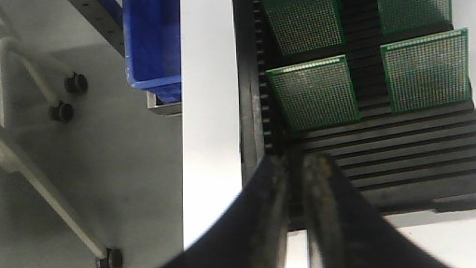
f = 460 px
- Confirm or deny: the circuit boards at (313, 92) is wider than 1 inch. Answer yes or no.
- yes
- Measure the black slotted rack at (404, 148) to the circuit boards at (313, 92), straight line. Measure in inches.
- about 3.3 inches
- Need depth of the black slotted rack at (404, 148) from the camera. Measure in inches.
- about 14.1 inches
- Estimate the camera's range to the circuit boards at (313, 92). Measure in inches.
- about 13.9 inches
